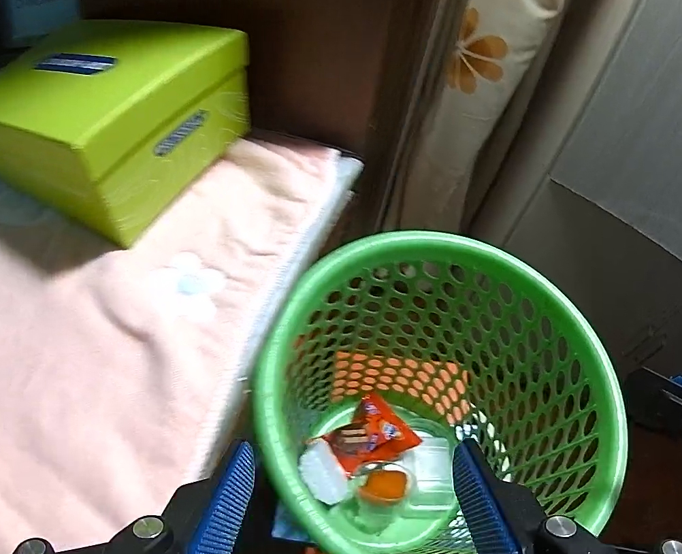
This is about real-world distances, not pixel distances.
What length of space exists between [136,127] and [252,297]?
11.8 cm

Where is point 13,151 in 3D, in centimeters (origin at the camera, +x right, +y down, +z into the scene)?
(-22.0, -9.6, 21.2)

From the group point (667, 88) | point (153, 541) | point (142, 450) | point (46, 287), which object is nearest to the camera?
point (153, 541)

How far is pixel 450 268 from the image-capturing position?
347mm

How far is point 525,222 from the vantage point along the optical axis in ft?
1.903

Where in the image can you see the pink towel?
(32,354)

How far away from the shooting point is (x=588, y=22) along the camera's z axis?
1.414 feet

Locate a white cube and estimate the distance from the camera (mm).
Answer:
[321,474], 376 mm

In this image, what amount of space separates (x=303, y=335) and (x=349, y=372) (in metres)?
0.157

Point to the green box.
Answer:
(113,116)

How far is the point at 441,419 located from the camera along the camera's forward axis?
1.540 feet

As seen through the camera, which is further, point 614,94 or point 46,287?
point 614,94

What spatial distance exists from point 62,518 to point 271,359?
0.147 meters

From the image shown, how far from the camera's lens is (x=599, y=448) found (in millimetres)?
252

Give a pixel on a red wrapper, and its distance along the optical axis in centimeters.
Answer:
[375,433], 42.1 centimeters

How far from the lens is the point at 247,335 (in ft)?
0.705

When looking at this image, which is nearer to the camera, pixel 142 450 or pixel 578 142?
pixel 142 450

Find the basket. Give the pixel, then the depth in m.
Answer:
(583,347), 0.297 m

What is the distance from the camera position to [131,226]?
235 mm

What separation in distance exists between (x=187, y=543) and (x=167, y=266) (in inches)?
7.68

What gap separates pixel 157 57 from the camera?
217 mm

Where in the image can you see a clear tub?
(437, 486)

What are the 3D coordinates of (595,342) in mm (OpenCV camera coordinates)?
(206, 47, 293)
